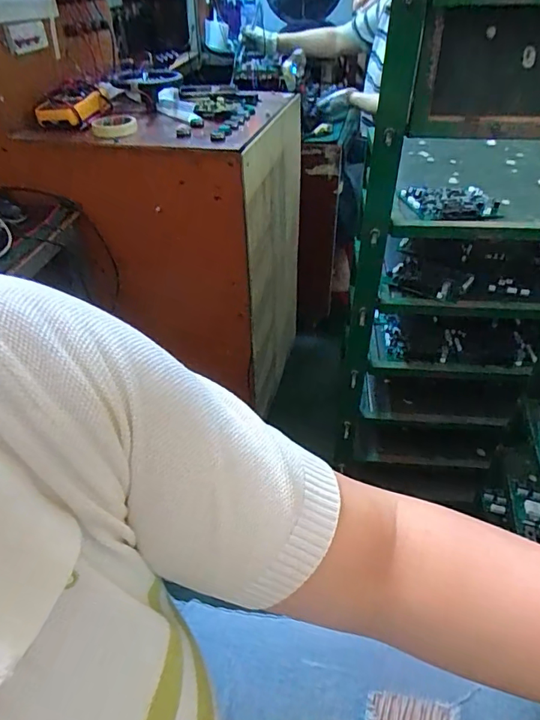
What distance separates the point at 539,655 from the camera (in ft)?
0.798

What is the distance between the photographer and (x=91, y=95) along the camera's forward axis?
1061mm

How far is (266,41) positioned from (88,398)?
1.762 metres

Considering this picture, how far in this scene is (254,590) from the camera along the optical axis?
0.833 feet

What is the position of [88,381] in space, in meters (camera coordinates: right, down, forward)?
(-0.076, 0.009, 0.198)

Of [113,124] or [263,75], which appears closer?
[113,124]

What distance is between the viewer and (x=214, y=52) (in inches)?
67.37

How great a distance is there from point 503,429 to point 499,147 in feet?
1.938

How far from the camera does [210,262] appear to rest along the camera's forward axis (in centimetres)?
105.0

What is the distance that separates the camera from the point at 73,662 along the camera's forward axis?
7.52 inches

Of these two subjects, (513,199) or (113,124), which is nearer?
(513,199)

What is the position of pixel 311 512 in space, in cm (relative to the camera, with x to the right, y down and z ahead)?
(2.2, 8.1, 25.3)

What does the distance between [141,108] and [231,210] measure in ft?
1.328

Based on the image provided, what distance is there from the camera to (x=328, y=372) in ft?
5.709

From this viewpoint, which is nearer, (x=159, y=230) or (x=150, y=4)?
(x=159, y=230)

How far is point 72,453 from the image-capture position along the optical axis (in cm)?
19.3

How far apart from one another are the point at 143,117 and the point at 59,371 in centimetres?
111.0

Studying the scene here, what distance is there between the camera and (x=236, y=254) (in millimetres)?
1015

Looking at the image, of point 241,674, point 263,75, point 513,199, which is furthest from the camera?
point 263,75

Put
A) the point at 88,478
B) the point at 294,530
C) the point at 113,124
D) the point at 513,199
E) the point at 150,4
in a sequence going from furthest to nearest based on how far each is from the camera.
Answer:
1. the point at 150,4
2. the point at 113,124
3. the point at 513,199
4. the point at 294,530
5. the point at 88,478

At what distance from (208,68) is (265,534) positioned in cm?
190.9

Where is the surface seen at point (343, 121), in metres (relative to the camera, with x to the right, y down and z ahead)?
(0.242, -0.784, 1.559)

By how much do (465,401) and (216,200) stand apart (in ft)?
2.098
